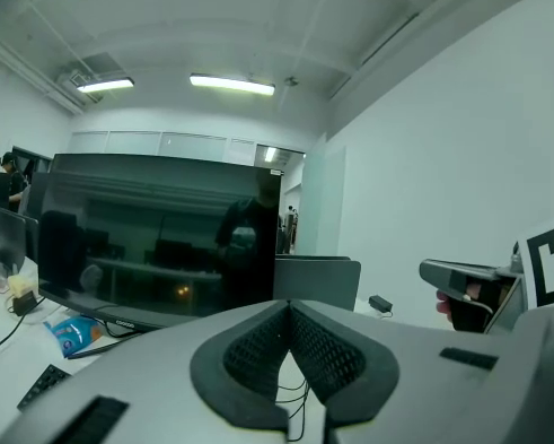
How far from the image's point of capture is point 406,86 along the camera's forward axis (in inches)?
50.62

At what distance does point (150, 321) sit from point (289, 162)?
411.5 cm

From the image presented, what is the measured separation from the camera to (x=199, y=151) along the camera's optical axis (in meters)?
3.211

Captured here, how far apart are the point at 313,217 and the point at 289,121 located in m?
2.261

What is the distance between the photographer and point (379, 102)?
5.748 feet

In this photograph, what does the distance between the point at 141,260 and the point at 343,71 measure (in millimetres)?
4002

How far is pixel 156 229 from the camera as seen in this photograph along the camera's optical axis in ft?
1.144

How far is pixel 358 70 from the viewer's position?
2385 mm

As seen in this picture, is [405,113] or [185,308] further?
[405,113]

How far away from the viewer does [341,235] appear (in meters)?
2.467

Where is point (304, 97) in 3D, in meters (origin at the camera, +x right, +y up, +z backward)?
(0.612, 2.995, -3.514)

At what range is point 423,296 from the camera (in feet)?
3.631

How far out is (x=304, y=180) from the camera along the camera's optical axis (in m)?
3.375

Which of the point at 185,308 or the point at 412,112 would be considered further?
the point at 412,112

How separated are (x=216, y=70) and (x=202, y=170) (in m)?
4.292

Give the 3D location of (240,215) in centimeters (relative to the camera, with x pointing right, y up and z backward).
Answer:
(-8.2, 1.5, -38.4)

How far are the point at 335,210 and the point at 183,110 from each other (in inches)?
148.92

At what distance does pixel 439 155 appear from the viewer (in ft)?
3.436

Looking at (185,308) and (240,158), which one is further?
(240,158)

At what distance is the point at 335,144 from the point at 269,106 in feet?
5.915

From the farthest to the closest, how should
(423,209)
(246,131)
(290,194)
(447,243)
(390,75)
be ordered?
1. (290,194)
2. (246,131)
3. (390,75)
4. (423,209)
5. (447,243)

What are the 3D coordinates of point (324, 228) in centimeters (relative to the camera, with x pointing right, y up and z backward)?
(79.3, -11.6, -278.0)

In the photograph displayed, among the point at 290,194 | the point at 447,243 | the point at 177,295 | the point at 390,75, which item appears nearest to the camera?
the point at 177,295
